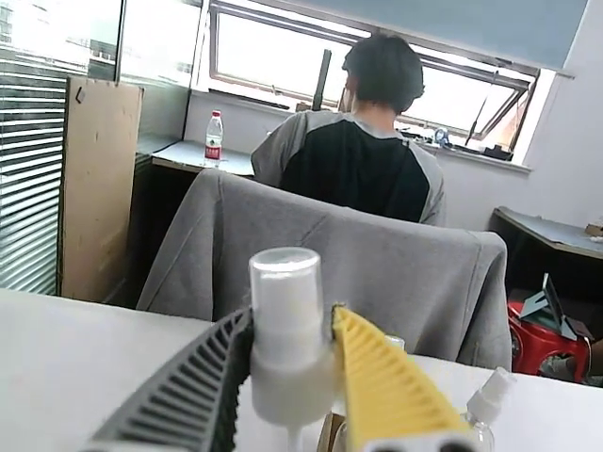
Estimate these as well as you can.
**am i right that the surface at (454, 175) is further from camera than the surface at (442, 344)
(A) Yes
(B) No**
A

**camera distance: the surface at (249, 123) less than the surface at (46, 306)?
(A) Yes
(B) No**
B

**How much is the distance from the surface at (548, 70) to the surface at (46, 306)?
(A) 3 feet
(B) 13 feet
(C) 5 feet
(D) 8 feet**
D

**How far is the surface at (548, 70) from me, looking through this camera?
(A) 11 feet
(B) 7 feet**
B

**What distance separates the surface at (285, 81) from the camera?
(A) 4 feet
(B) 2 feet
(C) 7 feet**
C

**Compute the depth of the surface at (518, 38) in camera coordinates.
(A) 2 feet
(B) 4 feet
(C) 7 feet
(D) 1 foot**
C

